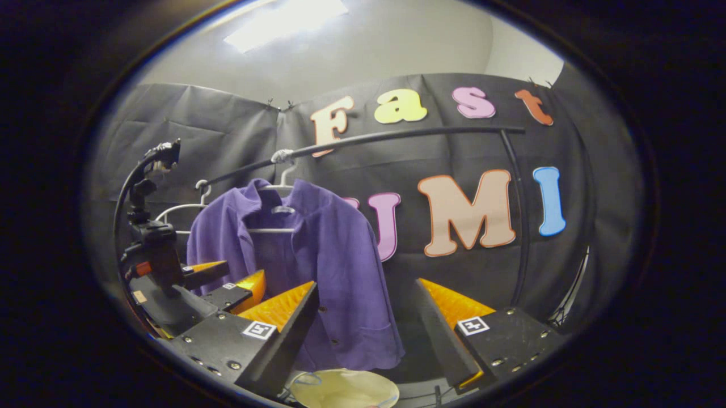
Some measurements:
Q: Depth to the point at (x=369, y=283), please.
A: Roughly 0.355 m.
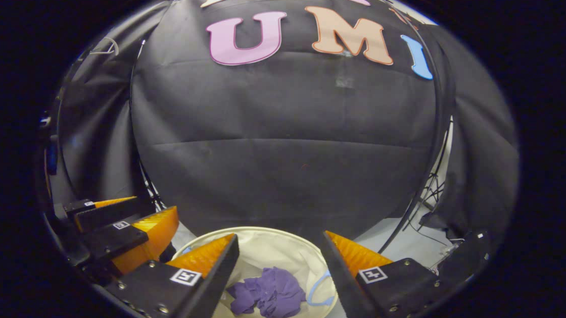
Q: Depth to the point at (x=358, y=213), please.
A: Roughly 0.660 m.
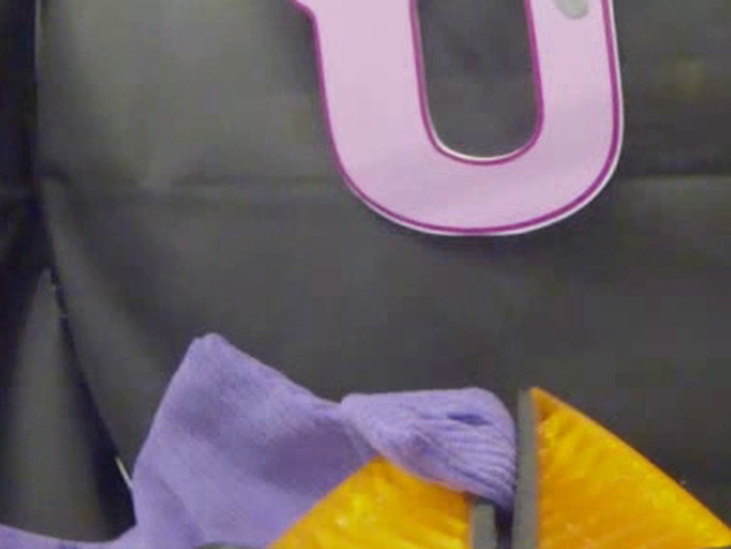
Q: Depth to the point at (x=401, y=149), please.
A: Roughly 0.480 m.
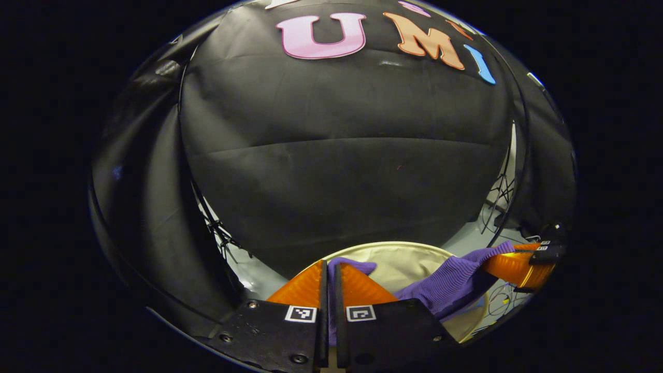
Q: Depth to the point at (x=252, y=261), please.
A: Roughly 0.722 m.
